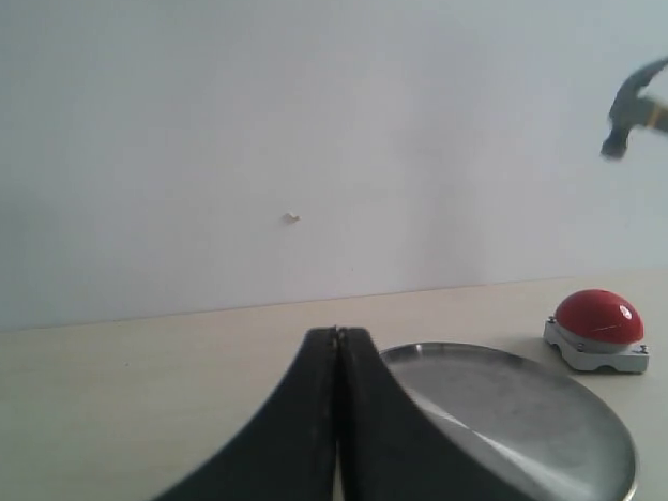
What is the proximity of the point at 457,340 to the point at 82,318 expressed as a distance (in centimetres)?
46.1

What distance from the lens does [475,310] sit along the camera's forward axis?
71.8 centimetres

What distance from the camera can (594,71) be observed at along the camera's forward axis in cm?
71.5

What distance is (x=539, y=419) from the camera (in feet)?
1.61

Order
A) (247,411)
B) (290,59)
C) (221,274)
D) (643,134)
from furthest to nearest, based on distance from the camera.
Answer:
(643,134)
(221,274)
(290,59)
(247,411)

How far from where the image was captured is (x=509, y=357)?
57.8 centimetres

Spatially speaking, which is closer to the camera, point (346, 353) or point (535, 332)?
point (346, 353)

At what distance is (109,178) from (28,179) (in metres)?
0.08

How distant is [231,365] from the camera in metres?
0.58

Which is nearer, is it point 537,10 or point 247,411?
point 247,411

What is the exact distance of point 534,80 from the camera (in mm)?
698

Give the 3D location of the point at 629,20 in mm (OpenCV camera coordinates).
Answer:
(397, -308, 699)

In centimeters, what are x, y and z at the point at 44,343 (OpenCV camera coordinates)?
(-33.5, 10.6, 62.1)

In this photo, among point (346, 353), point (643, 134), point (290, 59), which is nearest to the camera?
point (346, 353)

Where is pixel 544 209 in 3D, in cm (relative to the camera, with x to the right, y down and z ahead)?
(31.0, -6.1, 77.9)

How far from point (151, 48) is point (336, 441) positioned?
0.57m

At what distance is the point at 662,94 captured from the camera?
75.1 cm

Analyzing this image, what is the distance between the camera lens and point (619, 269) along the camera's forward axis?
0.86 m

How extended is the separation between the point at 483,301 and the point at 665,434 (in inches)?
11.71

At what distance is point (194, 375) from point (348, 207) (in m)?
0.29

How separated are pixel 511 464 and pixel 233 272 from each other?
1.316 feet

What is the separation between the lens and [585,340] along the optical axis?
577 millimetres

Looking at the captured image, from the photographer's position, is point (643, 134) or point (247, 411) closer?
point (247, 411)
